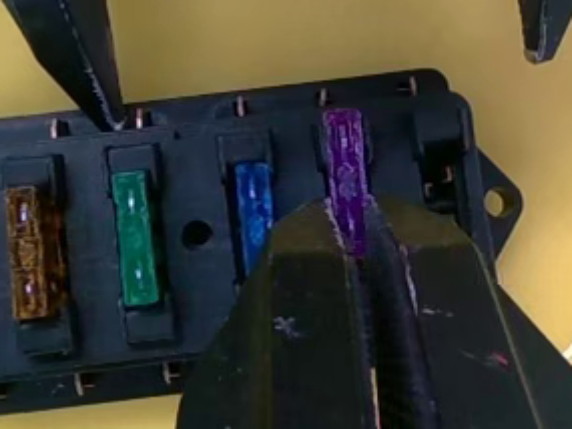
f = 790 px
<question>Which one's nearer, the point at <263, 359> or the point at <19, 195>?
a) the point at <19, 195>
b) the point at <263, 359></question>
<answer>b</answer>
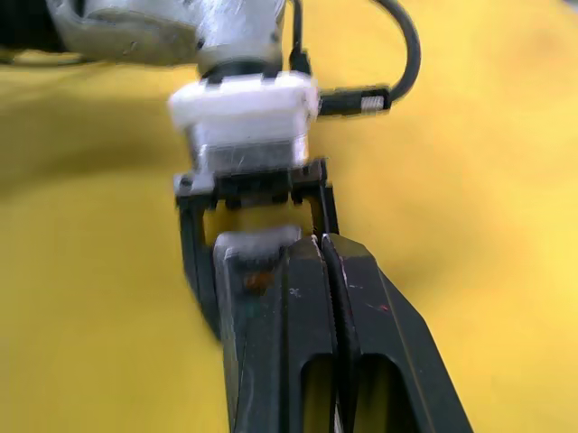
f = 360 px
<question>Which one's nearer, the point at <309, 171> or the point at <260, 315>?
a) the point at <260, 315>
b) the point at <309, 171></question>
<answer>a</answer>
